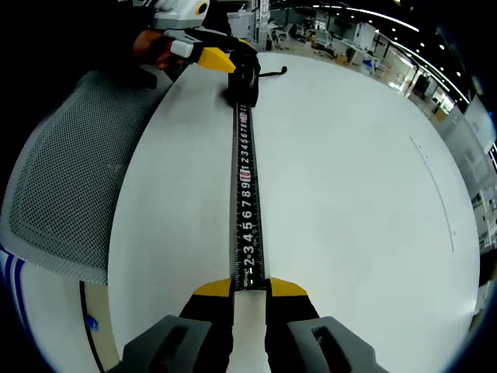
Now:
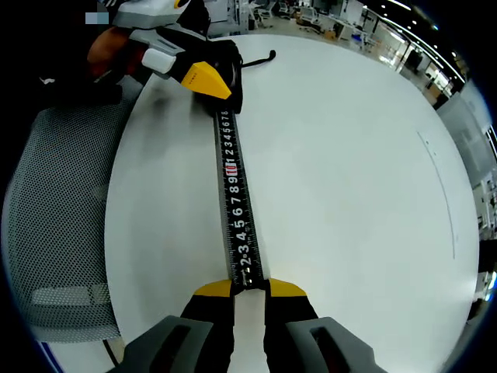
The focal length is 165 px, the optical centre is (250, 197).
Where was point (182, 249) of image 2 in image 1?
[197, 196]
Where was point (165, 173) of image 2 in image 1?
[192, 141]
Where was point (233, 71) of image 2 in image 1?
[253, 74]
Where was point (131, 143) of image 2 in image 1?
[162, 121]
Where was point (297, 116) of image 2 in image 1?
[300, 114]
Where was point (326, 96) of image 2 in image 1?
[326, 103]
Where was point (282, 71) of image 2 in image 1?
[292, 84]
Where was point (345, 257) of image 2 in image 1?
[340, 218]
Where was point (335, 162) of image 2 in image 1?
[330, 147]
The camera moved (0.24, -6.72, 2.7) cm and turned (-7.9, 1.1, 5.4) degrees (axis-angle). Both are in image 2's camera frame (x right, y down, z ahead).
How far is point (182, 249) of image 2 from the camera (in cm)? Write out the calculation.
Match in image 1: (197, 196)
Lens distortion: too large to triangulate
Depth by eye ~ 13.8 cm
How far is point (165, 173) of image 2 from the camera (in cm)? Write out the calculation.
Match in image 1: (192, 141)
Lens distortion: too large to triangulate
Depth by eye ~ 16.2 cm
